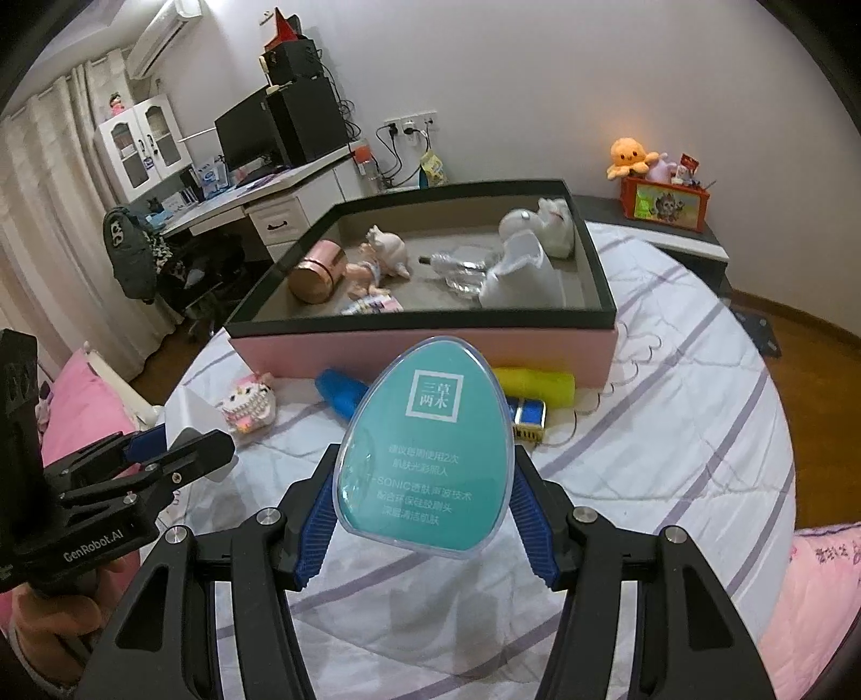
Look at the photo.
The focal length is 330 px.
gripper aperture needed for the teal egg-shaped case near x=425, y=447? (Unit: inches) approx. 2.0 in
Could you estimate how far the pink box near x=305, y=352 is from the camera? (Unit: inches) approx. 8.8 in
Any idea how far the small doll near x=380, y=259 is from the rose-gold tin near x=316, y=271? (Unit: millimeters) approx. 60 mm
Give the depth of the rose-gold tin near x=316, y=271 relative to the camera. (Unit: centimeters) approx. 28.5 cm
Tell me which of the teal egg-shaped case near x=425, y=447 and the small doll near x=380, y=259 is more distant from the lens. the small doll
